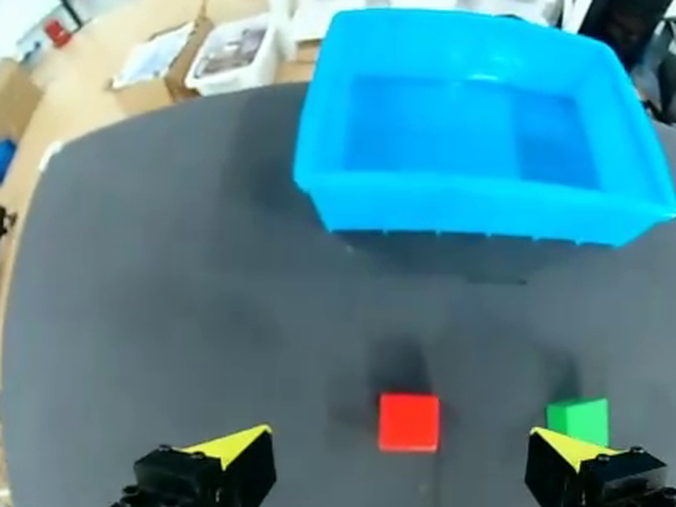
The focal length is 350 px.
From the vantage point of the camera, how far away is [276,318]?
0.220m

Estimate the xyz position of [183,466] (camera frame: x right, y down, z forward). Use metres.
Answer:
(-0.039, 0.048, 0.066)

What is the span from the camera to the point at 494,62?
24.2 cm

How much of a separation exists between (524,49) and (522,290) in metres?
0.197

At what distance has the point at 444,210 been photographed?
0.193 meters

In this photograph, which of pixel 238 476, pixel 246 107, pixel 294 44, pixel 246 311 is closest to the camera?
pixel 238 476

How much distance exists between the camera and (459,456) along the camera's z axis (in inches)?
6.88

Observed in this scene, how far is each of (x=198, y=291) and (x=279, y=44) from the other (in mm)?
1390

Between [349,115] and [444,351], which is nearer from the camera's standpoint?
[444,351]

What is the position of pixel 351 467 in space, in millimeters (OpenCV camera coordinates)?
(4, 127, 182)

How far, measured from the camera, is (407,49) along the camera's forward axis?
9.78 inches

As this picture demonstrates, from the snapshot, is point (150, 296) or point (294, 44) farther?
point (294, 44)

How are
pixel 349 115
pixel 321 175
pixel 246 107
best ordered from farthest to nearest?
pixel 246 107 > pixel 349 115 > pixel 321 175

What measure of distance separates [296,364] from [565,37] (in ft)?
1.031

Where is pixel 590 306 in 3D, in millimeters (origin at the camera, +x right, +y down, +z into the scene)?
(171, 32, 192)

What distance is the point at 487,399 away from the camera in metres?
0.184

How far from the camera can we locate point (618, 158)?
0.191 m

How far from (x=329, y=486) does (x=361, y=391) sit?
0.211ft

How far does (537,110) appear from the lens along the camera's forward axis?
25.0 cm

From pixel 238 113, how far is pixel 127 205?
0.415 ft

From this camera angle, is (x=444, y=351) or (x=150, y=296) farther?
(x=150, y=296)

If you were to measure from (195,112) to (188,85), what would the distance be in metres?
1.064

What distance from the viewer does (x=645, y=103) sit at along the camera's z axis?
3.334 ft
